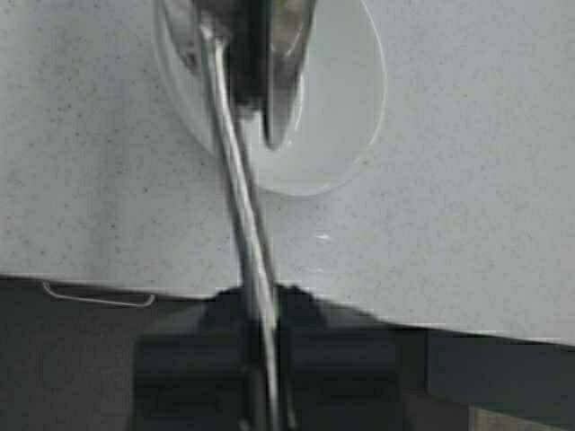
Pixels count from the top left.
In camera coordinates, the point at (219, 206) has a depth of 35.0 cm.
